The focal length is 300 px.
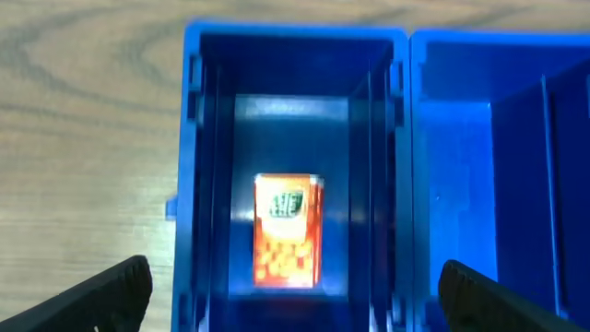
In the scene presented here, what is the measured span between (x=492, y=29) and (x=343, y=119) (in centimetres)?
13.4

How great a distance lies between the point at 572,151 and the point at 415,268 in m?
0.11

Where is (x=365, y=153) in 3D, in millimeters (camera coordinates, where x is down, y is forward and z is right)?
(-8, 172, 44)

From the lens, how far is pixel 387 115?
140mm

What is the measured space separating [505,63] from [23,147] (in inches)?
12.01

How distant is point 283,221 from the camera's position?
15.9 centimetres

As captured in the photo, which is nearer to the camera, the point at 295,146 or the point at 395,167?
the point at 395,167

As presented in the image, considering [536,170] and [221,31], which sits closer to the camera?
[221,31]

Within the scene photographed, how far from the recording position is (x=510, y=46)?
13.6 centimetres

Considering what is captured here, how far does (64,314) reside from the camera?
0.07 meters

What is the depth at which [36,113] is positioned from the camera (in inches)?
8.28

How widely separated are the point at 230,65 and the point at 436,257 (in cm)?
18.1

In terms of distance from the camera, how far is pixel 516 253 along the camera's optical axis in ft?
0.61

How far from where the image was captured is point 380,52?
0.467 feet

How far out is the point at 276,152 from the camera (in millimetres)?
207

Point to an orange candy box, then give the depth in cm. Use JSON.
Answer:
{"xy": [288, 242], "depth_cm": 15.8}

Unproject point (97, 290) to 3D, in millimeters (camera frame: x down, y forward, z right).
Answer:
(31, 75, -49)

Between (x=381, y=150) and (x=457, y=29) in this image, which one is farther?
(x=457, y=29)
